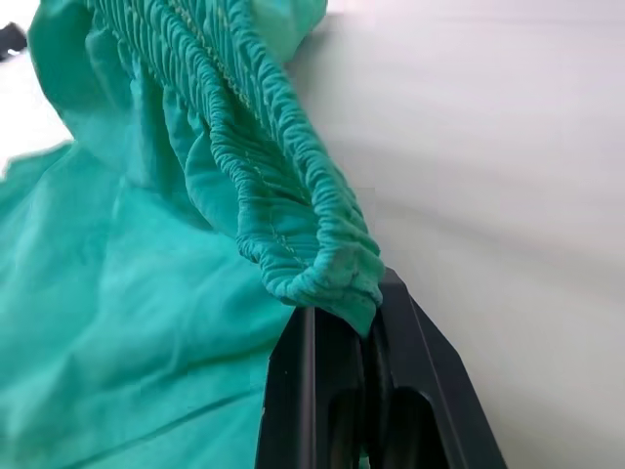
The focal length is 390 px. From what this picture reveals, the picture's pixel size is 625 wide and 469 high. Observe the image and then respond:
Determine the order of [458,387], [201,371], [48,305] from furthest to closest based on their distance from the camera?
[48,305], [201,371], [458,387]

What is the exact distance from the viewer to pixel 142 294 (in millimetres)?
145

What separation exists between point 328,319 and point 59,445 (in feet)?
0.383

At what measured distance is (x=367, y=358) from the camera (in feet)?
0.217

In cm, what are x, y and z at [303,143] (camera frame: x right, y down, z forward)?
(-0.1, -1.6, 6.8)

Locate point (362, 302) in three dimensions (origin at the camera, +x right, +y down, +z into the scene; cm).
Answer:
(0.9, 1.2, 6.6)

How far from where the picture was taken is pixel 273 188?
0.262 feet

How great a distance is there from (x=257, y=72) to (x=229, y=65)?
0.44 inches

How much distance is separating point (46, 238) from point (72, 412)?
100 mm

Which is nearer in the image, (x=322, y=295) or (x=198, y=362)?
(x=322, y=295)

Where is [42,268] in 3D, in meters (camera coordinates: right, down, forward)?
(-0.126, 0.016, 0.180)

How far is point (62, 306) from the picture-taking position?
16.4 cm

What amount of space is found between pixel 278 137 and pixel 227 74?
0.070 feet

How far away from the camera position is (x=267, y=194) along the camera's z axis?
0.260 feet

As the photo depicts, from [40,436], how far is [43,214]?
116 millimetres

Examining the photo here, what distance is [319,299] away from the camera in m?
0.064

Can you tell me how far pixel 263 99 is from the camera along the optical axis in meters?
0.074

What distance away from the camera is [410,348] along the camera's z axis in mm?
63

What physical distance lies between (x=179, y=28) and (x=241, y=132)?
0.033m

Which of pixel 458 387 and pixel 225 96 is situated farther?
pixel 225 96

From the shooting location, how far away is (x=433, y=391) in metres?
0.059

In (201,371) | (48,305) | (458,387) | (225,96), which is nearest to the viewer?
(458,387)
